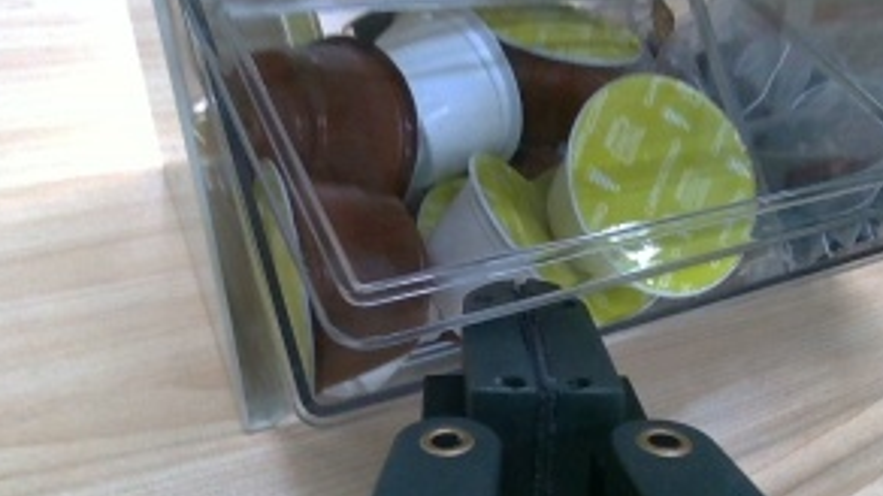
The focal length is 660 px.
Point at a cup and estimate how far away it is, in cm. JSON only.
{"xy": [439, 46], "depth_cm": 16.7}
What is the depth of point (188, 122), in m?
0.131
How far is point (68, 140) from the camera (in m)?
0.251
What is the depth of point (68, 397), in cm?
19.0
